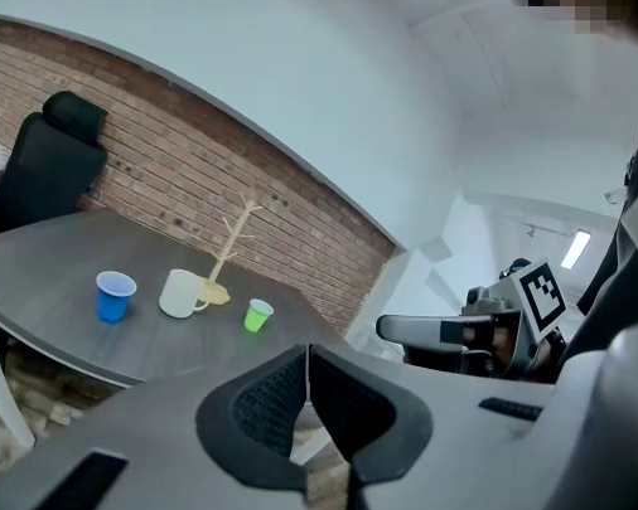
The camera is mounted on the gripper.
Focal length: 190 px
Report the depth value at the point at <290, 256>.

About 118.5 cm

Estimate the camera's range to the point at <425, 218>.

About 153.7 cm

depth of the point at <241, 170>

About 89.6 cm

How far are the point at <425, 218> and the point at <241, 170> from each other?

About 147.5 cm

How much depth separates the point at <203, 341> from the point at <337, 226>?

About 93.6 cm

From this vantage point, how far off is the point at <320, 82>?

About 81.5 cm

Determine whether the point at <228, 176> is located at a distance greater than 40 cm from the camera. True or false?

True

